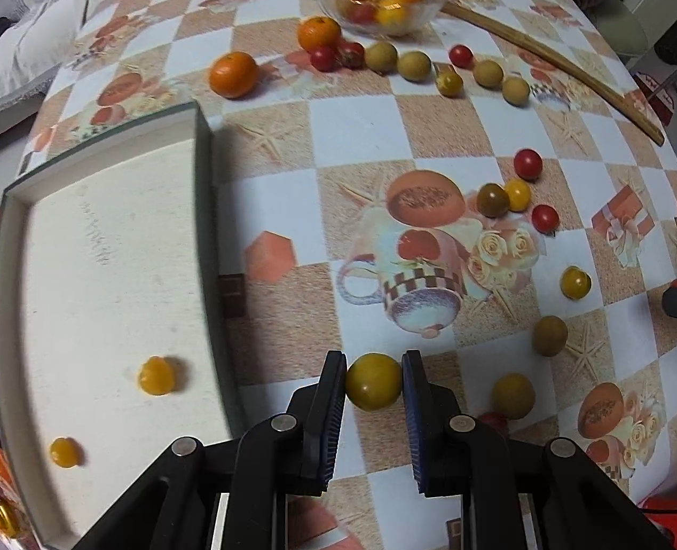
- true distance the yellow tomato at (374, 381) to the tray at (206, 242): 12cm
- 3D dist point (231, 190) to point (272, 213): 3cm
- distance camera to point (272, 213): 20cm
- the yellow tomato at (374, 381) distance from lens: 11cm
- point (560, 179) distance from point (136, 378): 34cm
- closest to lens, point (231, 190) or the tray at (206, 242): the tray at (206, 242)
